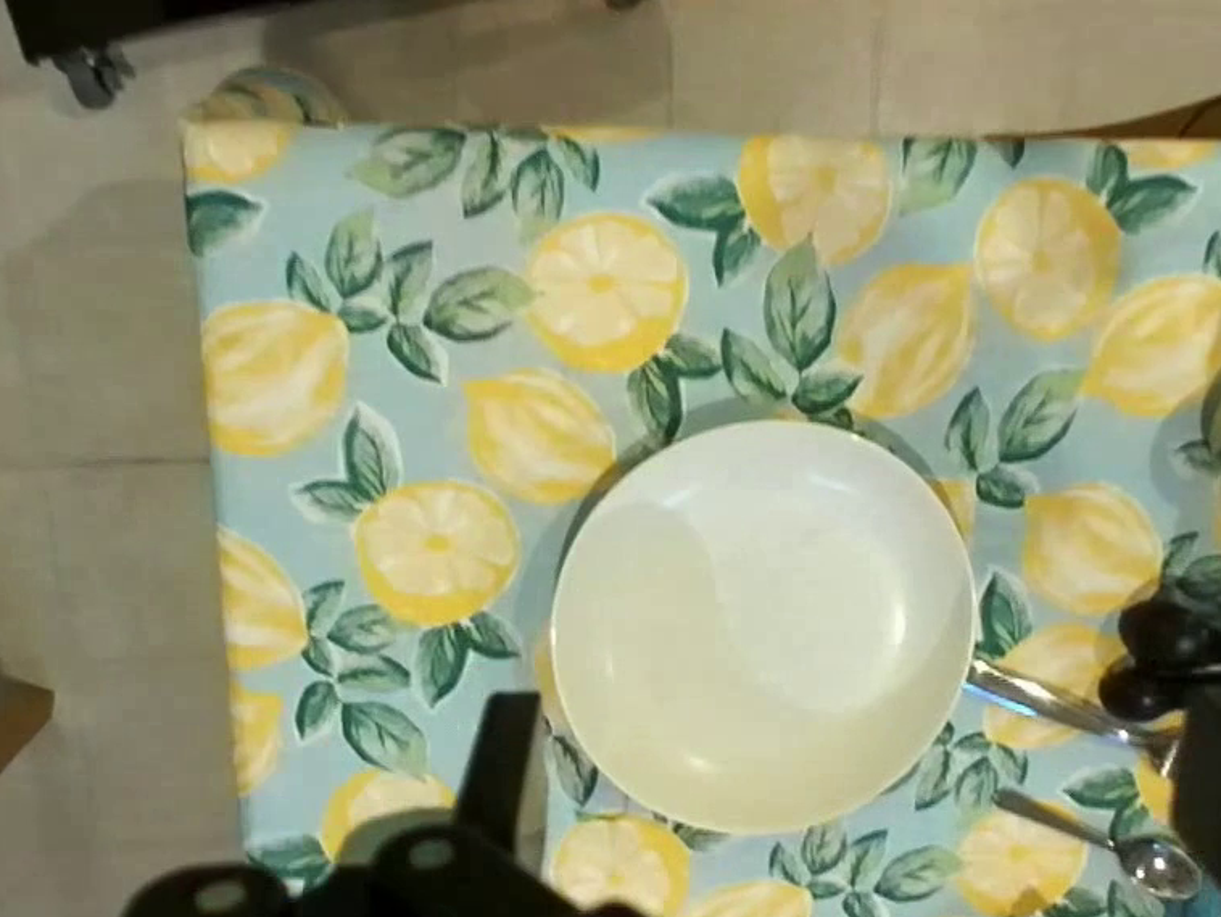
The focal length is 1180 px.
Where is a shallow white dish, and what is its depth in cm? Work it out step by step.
Position in the image: (762, 598)
Endpoints: (559, 575), (962, 676)
Span in pixels = √((962 − 559)² + (676 − 575)²) = 415 px
Real span ≈ 21.4 cm
Depth = focal length × real span ÷ span in pixels = 1180 × 21.4 ÷ 415 = 60.8 cm
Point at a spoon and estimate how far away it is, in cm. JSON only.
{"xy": [1163, 875], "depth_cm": 67.7}
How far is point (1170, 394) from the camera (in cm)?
61.4
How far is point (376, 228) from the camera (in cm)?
54.7
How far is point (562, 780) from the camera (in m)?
0.63
